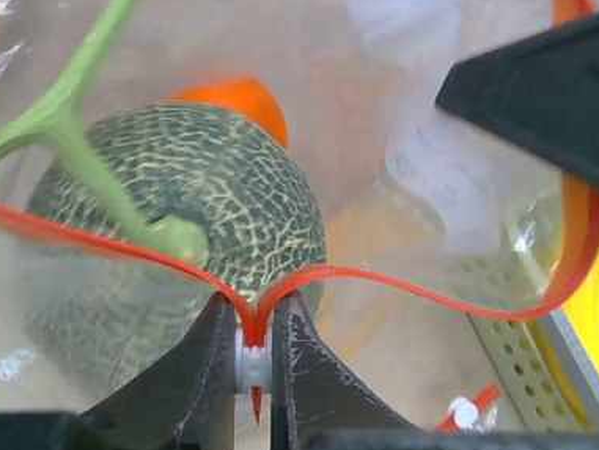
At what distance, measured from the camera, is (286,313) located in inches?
4.92

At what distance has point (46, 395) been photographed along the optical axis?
0.998 ft

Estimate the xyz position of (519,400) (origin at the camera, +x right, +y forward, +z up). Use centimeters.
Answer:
(14.8, 41.5, -11.7)

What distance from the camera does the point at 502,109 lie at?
14.4 cm

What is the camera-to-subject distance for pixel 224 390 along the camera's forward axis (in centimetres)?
9.0

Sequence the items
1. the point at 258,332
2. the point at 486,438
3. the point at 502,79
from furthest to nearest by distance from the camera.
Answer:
the point at 502,79, the point at 258,332, the point at 486,438

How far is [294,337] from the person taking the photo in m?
0.110

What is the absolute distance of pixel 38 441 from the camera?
32mm

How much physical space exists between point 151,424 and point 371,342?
1.077 feet

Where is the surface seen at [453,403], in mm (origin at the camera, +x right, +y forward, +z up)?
(95, 380, -109)

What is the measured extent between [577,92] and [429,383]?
0.978 feet

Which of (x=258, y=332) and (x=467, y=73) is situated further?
(x=467, y=73)

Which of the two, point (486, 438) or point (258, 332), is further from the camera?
point (258, 332)

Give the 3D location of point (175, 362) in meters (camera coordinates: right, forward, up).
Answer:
(-0.020, 0.098, -0.022)

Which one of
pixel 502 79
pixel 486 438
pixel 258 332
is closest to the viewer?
pixel 486 438

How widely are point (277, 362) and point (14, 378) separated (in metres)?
0.248

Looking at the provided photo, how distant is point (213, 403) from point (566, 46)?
0.360 feet

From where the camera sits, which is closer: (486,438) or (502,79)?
(486,438)

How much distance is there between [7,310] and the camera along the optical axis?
1.023 ft

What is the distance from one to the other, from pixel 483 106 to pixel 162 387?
101mm

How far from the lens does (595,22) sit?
131mm

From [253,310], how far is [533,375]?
1.034 feet

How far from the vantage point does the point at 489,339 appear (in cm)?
41.9
